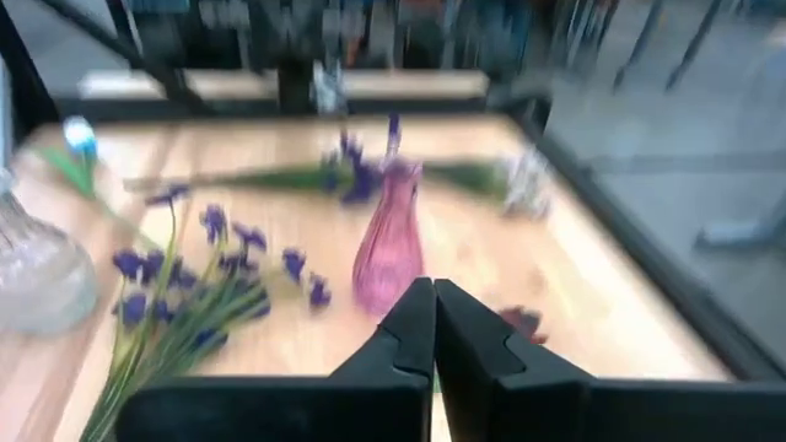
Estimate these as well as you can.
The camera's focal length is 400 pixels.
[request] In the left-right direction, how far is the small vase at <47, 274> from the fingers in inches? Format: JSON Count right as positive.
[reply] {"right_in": -10.7}
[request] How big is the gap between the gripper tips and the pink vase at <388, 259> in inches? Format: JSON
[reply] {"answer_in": 8.7}
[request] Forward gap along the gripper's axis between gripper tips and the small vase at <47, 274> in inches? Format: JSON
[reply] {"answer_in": 6.5}
